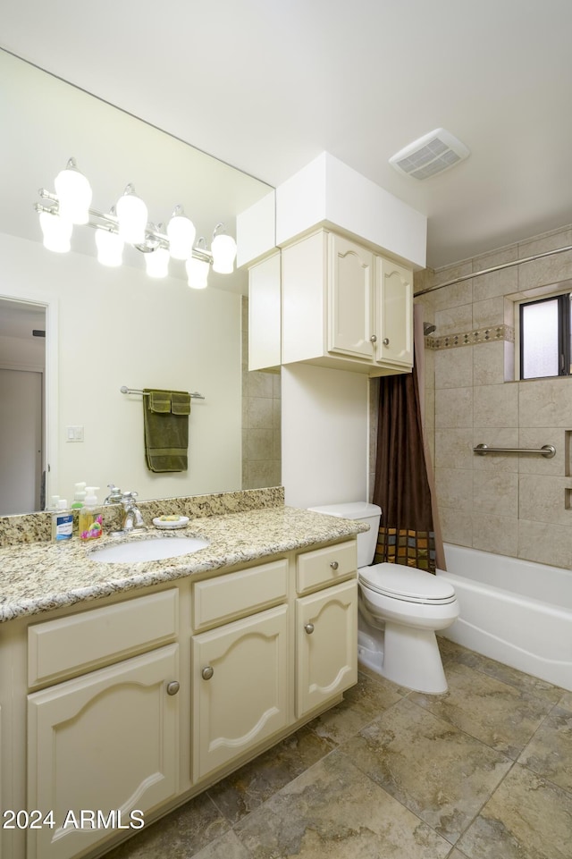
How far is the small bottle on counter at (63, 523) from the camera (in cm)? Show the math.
Endpoints: (62, 499), (62, 541)
Physical size ~ 13.7 cm
Size in the image = 541 - 499 = 42 px
Focal length ~ 390 px
Distance from the camera = focal length * physical size / size in the image = 390 * 13.7 / 42 = 127.2 cm
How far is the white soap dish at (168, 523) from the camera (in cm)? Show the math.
Endpoints: (152, 524), (189, 521)
Physical size ~ 14.0 cm
Size in the image = sqrt((189 - 152)**2 + (524 - 521)**2) = 37 px
Distance from the camera = focal length * physical size / size in the image = 390 * 14.0 / 37 = 147.6 cm
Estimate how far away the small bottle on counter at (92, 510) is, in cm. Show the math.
Endpoints: (90, 487), (90, 539)
Physical size ~ 17.6 cm
Size in the image = 539 - 487 = 52 px
Distance from the camera = focal length * physical size / size in the image = 390 * 17.6 / 52 = 132.0 cm
